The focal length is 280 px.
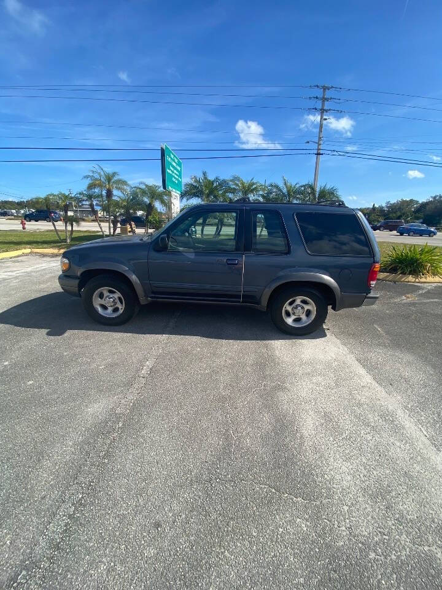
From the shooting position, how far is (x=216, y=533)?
5.10 feet

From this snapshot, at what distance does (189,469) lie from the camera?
1.94 m

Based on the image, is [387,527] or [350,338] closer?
[387,527]

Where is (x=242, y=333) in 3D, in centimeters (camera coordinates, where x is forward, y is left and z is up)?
(408, -32, -57)

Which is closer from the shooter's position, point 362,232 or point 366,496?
point 366,496

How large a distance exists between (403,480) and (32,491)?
2470 mm

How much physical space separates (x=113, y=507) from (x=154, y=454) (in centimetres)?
41

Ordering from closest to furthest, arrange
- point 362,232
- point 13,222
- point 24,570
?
point 24,570, point 362,232, point 13,222

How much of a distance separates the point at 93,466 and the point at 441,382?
139 inches

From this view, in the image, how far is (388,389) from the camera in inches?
115

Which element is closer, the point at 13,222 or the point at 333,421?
the point at 333,421

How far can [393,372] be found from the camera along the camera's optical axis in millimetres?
3236

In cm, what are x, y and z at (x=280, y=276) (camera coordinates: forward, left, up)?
(382, -83, 26)

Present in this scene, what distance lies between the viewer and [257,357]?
3.45 m

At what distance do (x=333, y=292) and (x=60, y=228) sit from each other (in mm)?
30753

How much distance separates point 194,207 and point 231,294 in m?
1.37

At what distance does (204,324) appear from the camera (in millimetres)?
4344

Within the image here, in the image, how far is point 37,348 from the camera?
11.6ft

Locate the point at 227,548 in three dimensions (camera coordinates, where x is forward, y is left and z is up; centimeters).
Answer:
(149, -3, -136)

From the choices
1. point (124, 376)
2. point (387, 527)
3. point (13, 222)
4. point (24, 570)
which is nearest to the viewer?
point (24, 570)

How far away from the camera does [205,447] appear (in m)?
2.12

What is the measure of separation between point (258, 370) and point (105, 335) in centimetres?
221

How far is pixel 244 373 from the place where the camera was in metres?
3.11
